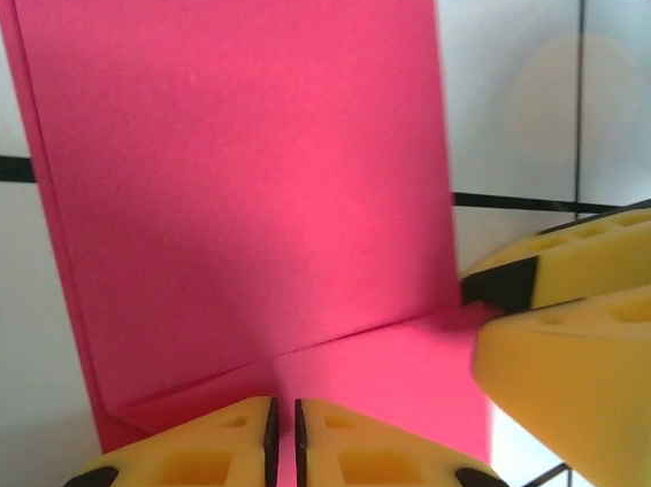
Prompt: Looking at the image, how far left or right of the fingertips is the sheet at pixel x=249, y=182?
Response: That's 0.008 metres left.

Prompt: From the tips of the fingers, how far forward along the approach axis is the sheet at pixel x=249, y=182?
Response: 0.020 metres in the pointing direction.

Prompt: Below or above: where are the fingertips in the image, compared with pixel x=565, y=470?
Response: In the image, the fingertips are above pixel x=565, y=470.

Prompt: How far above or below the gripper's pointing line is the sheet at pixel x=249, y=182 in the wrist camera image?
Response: Jog 0.044 metres up.

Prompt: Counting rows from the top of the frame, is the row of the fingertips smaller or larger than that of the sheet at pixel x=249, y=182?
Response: The row number is larger for the fingertips.

